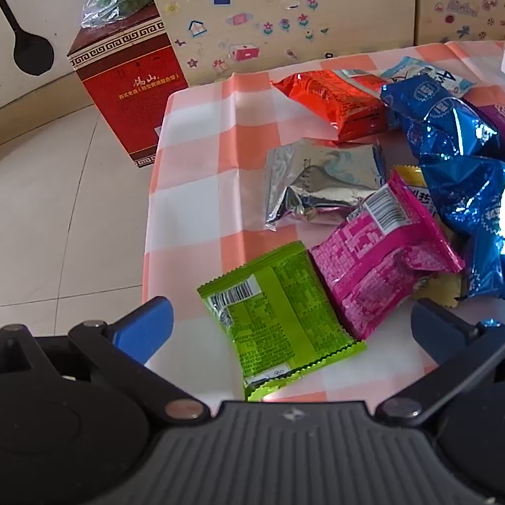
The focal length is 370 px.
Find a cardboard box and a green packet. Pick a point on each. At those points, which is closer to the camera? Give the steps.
Cardboard box: pixel (125, 62), depth ~ 52.0 cm
Green packet: pixel (273, 308), depth ~ 20.2 cm
Comparison: 20.2 < 52.0
Closer to the camera: green packet
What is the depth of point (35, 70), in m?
0.77
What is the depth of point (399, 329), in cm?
19.8
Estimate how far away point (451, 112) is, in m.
0.20
